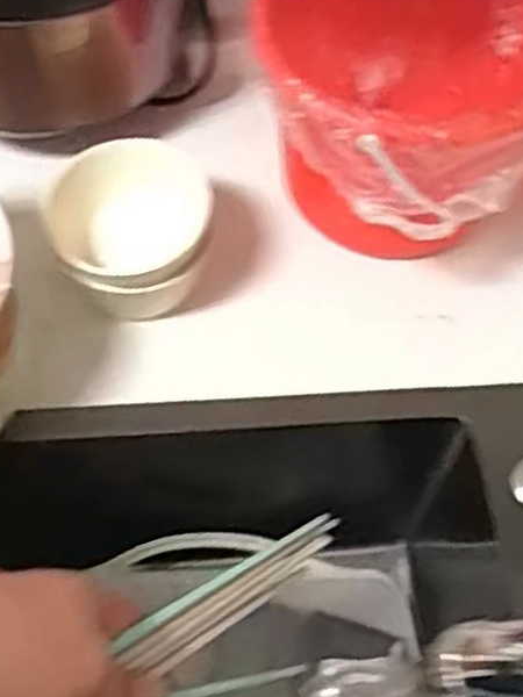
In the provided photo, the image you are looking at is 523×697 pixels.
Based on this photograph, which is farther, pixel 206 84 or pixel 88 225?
pixel 206 84

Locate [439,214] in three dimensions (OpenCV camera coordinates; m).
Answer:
(0.115, -0.087, 0.599)

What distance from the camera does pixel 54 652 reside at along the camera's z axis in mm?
401

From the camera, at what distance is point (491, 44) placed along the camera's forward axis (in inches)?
26.83

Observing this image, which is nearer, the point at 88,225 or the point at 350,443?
the point at 88,225

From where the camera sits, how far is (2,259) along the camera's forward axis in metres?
0.543

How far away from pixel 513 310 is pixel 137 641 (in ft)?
1.238

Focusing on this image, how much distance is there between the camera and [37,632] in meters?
0.399

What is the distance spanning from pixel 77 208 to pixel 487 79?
31.5 cm

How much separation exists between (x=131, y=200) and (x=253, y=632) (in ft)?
1.126

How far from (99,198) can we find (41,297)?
153 millimetres

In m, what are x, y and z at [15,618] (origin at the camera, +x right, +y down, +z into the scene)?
(-0.105, 0.115, 0.395)

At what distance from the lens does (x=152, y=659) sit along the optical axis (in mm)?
488

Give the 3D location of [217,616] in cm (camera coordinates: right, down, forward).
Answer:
(-2.4, 14.7, 51.3)

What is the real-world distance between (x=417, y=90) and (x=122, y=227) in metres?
0.254

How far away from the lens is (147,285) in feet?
2.009

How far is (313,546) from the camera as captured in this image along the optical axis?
22.06 inches

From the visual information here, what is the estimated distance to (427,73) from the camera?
720 millimetres

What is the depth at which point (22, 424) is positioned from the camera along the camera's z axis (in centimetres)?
62.1

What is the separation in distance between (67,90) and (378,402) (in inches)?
13.76
